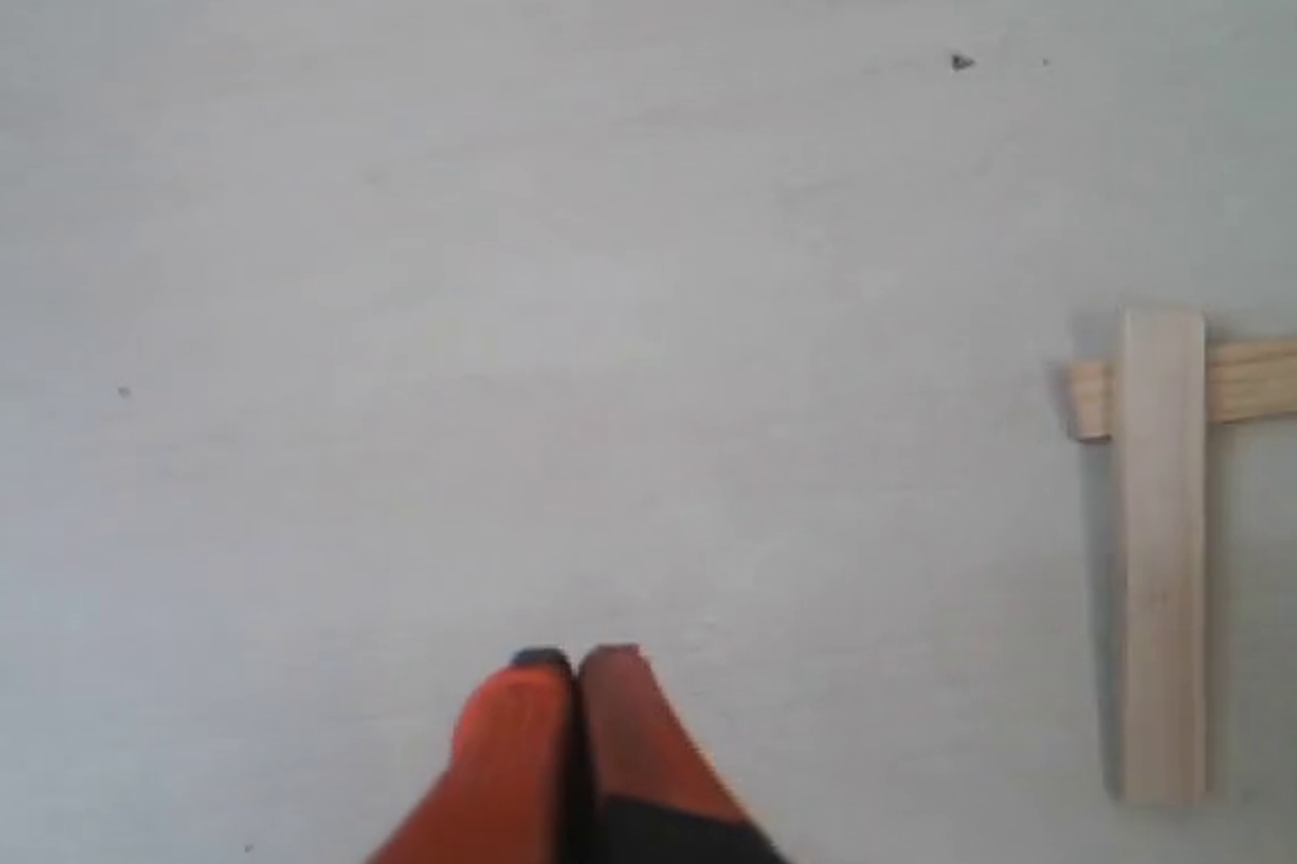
how long is the wooden stick near (x=1157, y=400)
Answer: 10.8 cm
I want to know how far the wooden stick near (x=1157, y=400) is from the camera.
Answer: 25.3 cm
